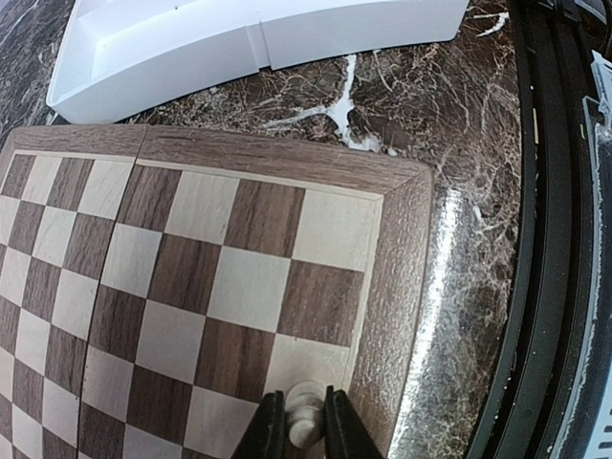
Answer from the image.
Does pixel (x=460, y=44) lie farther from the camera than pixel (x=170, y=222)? yep
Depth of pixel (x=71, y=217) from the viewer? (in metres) It's roughly 0.15 meters from the lens.
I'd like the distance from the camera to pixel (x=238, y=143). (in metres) It's roughly 0.15 meters from the lens.
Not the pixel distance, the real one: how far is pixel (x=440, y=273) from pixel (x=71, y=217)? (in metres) Close to 0.19 meters.
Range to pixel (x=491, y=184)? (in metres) 0.16 meters from the camera.
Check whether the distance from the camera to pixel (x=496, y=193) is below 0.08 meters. nope
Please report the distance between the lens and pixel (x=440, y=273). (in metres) The camera is 0.15 meters from pixel (x=440, y=273).
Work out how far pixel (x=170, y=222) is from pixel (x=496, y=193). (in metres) 0.17 meters or so.
